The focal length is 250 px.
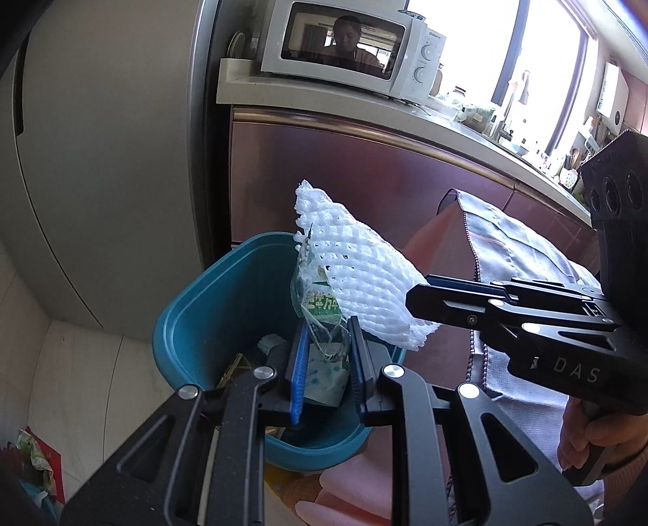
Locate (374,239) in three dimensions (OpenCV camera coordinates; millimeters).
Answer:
(25, -11, 130)

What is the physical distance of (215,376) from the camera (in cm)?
27.0

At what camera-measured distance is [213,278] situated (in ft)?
0.74

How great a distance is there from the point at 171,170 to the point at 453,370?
46.1cm

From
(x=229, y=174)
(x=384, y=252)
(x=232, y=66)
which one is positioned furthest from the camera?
(x=229, y=174)

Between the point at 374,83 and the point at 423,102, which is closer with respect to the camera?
the point at 374,83

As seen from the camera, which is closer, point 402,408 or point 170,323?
point 402,408

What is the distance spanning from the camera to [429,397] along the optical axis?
6.6 centimetres

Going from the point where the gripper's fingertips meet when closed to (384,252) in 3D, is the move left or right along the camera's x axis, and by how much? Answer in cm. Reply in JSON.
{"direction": "right", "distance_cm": 3.1}

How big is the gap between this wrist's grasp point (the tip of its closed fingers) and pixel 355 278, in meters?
0.03

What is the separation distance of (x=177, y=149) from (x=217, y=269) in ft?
0.79

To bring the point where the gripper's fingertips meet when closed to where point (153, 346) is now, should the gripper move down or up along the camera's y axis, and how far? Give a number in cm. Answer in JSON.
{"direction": "down", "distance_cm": 3.2}

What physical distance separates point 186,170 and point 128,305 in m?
0.51

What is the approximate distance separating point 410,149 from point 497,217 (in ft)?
0.76

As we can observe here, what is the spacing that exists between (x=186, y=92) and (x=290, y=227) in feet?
1.24

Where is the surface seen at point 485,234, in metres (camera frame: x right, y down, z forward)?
(0.202, -0.034, 0.269)

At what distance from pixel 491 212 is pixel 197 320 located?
42.7cm

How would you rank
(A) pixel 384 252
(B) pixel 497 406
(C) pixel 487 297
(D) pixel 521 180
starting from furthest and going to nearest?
(D) pixel 521 180
(A) pixel 384 252
(C) pixel 487 297
(B) pixel 497 406

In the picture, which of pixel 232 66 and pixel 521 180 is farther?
pixel 521 180

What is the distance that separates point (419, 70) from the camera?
49.0 centimetres

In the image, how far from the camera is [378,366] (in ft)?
0.28

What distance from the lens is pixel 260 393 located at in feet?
0.24

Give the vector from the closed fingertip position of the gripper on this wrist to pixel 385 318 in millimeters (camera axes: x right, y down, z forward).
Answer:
(34, -2, 8)

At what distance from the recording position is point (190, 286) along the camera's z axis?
202 millimetres

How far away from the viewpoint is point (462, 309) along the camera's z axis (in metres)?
0.10

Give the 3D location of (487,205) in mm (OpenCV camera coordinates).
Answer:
(263, -91, 340)

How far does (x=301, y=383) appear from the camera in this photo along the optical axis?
0.08 metres
